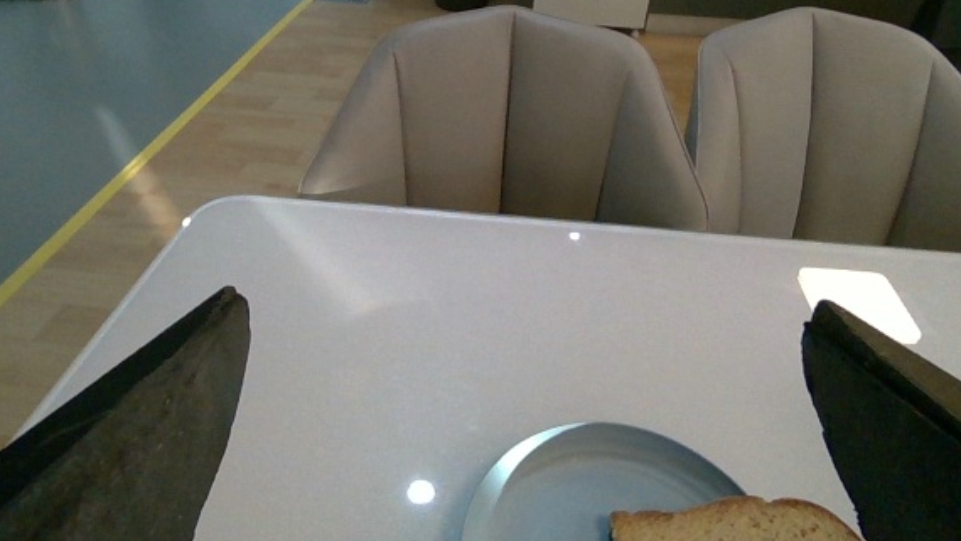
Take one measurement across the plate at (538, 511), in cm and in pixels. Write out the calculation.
Real size ≈ 16.6 cm
Edges: (474, 496), (725, 496)
Apparent size = 725 - 474 = 251 px
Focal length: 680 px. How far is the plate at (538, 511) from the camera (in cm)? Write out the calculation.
Depth = focal length × real size / apparent size = 680 × 16.6 / 251 = 45.0 cm
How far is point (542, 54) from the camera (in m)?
0.815
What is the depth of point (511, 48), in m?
0.822
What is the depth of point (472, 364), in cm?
56.4
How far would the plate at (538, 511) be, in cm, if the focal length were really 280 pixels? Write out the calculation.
Depth = focal length × real size / apparent size = 280 × 16.6 / 251 = 18.5 cm
